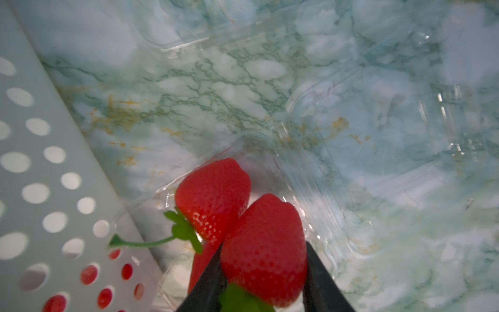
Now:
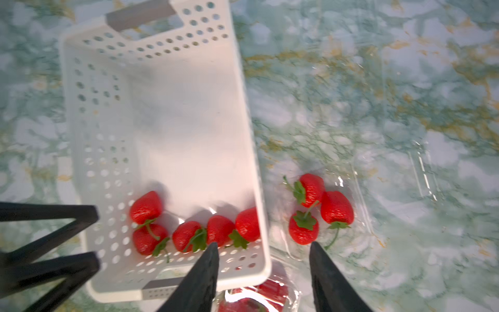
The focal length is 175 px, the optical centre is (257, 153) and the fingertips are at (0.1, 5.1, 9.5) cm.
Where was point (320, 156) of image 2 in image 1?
[228, 116]
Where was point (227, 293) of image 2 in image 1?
out of view
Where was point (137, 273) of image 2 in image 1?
out of view
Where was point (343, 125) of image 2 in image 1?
[263, 33]
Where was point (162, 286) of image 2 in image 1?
out of view
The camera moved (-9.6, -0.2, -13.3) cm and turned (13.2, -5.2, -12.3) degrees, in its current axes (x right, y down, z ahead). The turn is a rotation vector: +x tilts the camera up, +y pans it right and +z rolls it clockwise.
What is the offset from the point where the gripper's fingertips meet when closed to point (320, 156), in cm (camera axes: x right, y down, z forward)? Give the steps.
In image 1: (228, 116)
Lens distortion: small
Corrected for the turn = (228, 116) rotated by (-13.2, 5.2, 12.3) degrees = (249, 153)
Parallax in x = 249 - 320 = -71 px
Pixels from centre = 249 - 257 = -8 px
Depth = (focal length * move right - pixels from centre * move ahead) / parallax = (175 * (-9.6) - (-8) * (-13.3)) / (-71) = (-1680 - 106.4) / (-71) = -1786.4 / (-71) = 25.2 cm
Right of the camera = (x - centre x) * depth / focal length = (320 - 257) * 25.2 / 175 = 9.1 cm
Down from the camera = (y - centre y) * depth / focal length = (156 - 153) * 25.2 / 175 = 0.4 cm
From the fingertips = (right, down, depth) - fingertips = (9.1, 0.4, 25.2) - (0.1, 5.1, 9.5) = (9.0, -4.7, 15.7) cm
If I closed now, would that point be between the fingertips? no
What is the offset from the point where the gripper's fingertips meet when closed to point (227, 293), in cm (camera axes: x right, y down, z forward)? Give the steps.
In image 1: out of view, so can't triangulate
Depth by eye ≈ 24.6 cm
Right of the camera ≈ -4.2 cm
Down from the camera ≈ 18.5 cm
From the fingertips = (right, down, depth) - fingertips = (-4.2, 18.5, 24.6) - (0.1, 5.1, 9.5) = (-4.3, 13.4, 15.1) cm
If I closed now, would that point be between the fingertips? no
